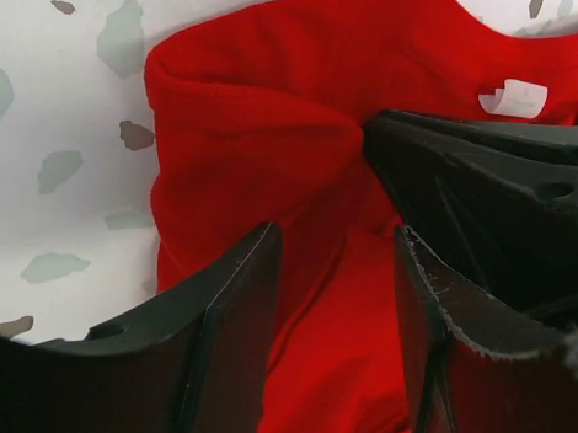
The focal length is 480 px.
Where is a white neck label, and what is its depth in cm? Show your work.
Position in the image: (522, 100)
Opposite edges: (480, 94), (545, 101)
Size in the image = sqrt((545 - 480)^2 + (101 - 94)^2) = 65 px
True size ≈ 3.0 cm
Depth = focal length * true size / size in the image = 480 * 3.0 / 65 = 22.2 cm
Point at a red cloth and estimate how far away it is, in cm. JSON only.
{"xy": [262, 92], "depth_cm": 14.2}
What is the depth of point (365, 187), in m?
0.18
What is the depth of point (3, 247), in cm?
13.6
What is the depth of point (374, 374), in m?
0.22
